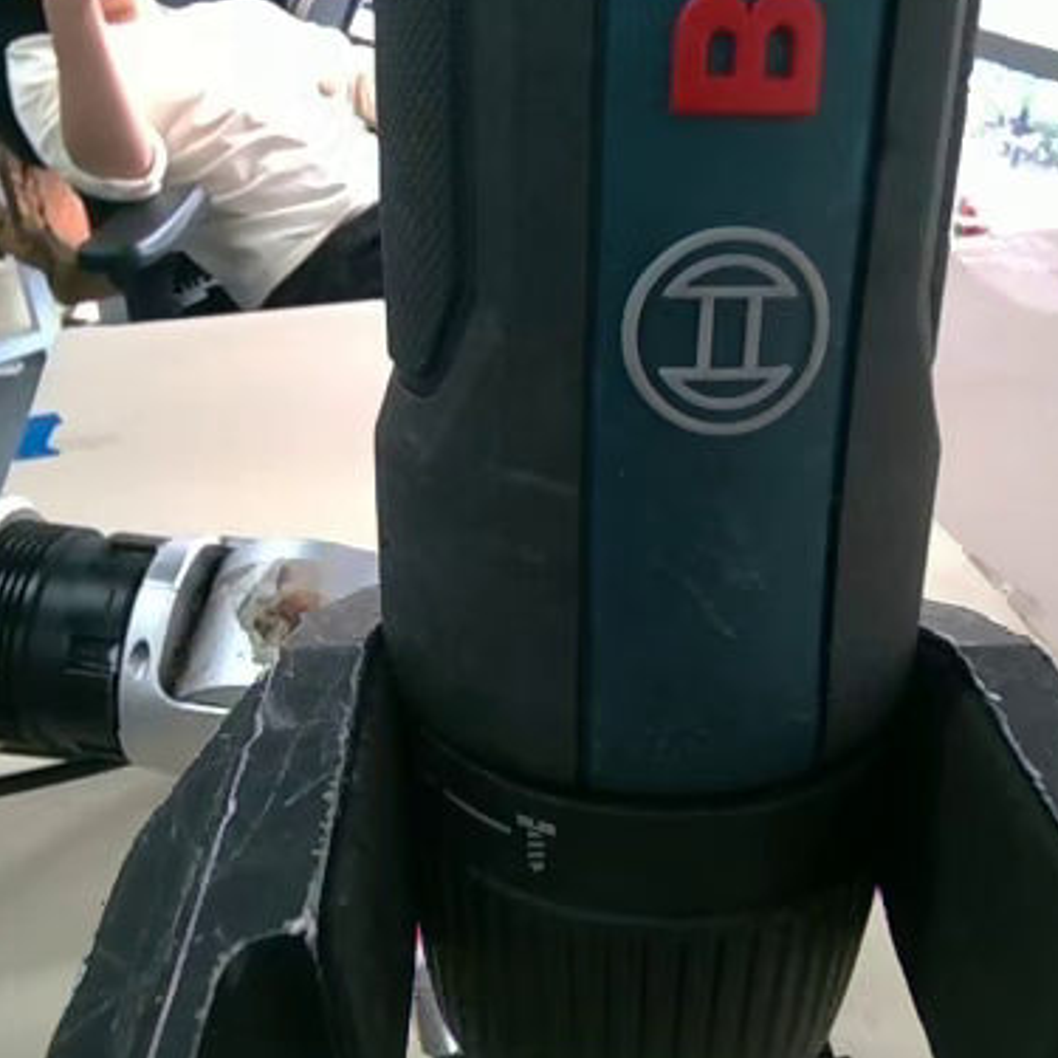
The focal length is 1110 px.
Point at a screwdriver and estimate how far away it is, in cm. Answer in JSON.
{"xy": [655, 390], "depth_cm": 6.2}
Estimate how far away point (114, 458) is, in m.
0.523
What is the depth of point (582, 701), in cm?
6.8
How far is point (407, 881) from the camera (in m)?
0.081
